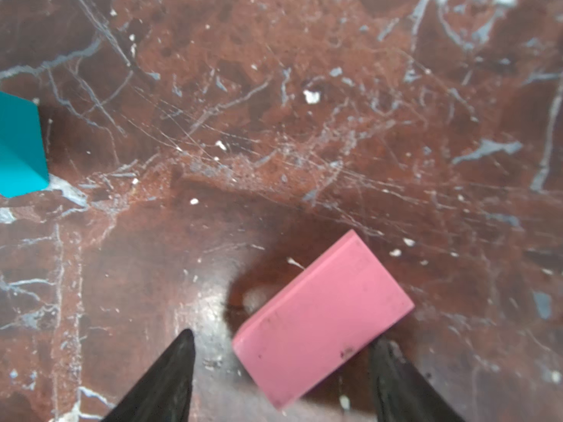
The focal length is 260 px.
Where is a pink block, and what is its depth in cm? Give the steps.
Position in the image: (345, 299)
Endpoints: (251, 375), (384, 267)
Apparent size = √((384 - 251)² + (375 - 267)²) = 171 px
Physical size ≈ 5.9 cm
Distance from the camera = focal length × physical size / apparent size = 260 × 5.9 / 171 = 9.0 cm
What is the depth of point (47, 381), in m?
0.131
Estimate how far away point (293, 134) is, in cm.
10.6
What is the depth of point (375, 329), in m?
0.086
